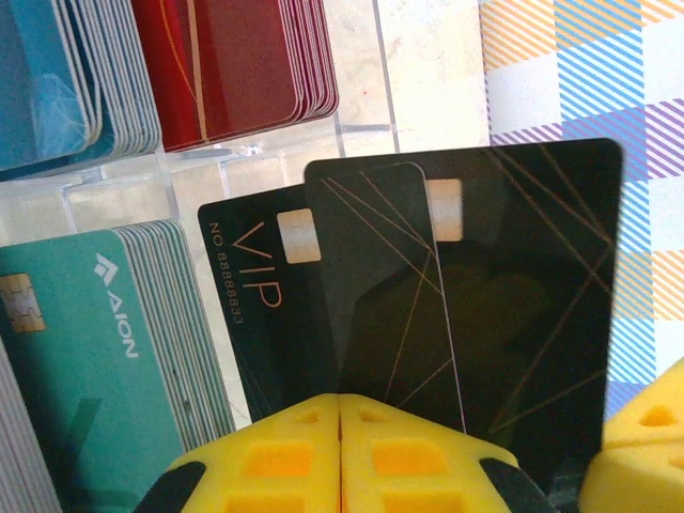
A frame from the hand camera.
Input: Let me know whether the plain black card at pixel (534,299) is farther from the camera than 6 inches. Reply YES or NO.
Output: NO
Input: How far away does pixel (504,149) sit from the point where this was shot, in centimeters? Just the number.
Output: 6.8
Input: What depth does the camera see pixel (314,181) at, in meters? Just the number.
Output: 0.078
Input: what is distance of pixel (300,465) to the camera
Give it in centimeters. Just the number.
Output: 7.0
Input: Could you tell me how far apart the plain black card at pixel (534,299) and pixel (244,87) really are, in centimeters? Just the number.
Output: 6.1
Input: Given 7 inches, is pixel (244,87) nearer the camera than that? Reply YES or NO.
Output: YES
